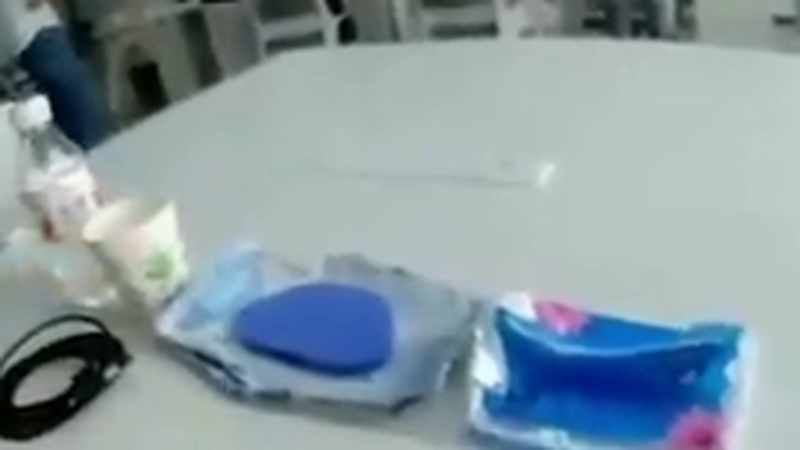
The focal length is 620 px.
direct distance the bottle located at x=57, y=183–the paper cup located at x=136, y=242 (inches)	3.8
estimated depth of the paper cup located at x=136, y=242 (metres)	0.411
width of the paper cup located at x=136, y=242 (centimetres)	6.2
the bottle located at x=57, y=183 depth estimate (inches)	17.5
